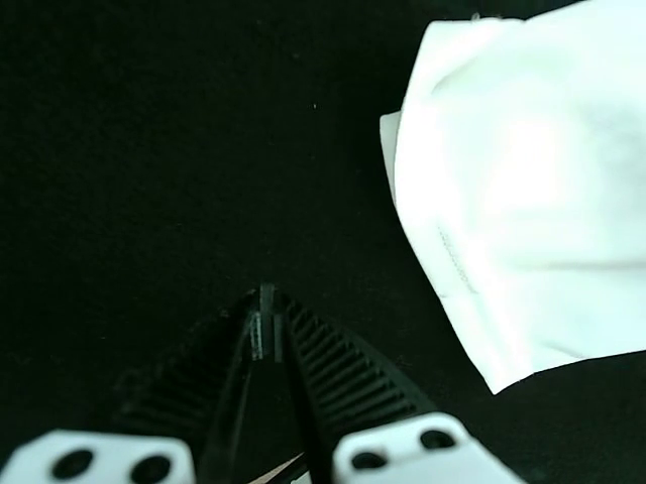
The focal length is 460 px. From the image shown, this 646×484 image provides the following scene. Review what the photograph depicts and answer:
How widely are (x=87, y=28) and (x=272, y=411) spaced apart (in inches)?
6.84

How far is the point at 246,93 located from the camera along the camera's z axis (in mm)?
157

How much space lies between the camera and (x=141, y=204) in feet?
0.568

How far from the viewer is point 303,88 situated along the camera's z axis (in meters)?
0.157

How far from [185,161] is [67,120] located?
0.042 metres

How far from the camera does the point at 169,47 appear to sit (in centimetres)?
15.1

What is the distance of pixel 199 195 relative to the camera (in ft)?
0.566

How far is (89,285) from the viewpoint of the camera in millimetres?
188

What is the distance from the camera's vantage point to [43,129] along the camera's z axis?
0.161m

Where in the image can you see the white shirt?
(516,180)

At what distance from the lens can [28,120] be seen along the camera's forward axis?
6.27 inches

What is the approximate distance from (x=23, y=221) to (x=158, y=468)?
0.139m

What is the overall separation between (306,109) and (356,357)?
94 millimetres

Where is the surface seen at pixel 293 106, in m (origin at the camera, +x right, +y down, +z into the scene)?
(-0.006, -0.045, 0.160)

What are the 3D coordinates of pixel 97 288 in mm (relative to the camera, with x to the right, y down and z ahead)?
(-88, 22, 189)
